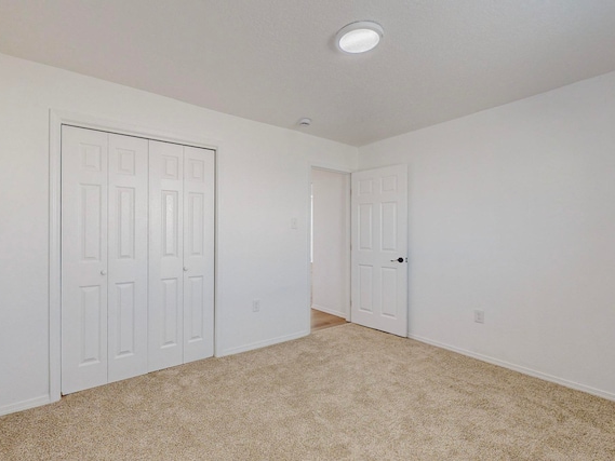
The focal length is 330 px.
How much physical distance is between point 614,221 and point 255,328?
3.11 meters

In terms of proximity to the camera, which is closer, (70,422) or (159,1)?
(159,1)

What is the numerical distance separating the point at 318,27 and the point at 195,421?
2481 mm

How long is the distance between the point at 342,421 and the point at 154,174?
237 cm

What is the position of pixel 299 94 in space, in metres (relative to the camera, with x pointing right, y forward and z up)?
(-0.06, 2.70, 1.13)

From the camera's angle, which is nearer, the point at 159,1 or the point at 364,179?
the point at 159,1

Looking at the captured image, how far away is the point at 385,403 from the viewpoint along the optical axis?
7.45 feet

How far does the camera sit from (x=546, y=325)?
2691 millimetres

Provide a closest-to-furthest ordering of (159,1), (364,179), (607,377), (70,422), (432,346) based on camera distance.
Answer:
(159,1), (70,422), (607,377), (432,346), (364,179)

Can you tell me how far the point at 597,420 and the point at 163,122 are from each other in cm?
380

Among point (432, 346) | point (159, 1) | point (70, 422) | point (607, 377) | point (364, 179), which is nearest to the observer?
point (159, 1)

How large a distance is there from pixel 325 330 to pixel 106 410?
7.82 feet

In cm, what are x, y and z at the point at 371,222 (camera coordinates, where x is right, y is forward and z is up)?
(79, 402, 9)

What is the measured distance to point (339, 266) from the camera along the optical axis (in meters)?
4.62

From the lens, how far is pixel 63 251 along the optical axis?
233 cm

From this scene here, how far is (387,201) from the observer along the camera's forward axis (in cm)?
385

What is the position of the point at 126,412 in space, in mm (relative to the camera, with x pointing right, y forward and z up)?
(-1183, 2121, -1198)

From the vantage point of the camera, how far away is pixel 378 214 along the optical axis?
3.94m

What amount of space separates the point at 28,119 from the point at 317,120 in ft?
7.59

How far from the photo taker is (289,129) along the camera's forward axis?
3.61 metres

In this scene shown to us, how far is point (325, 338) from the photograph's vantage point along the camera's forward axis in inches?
144

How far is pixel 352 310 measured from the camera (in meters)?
4.28
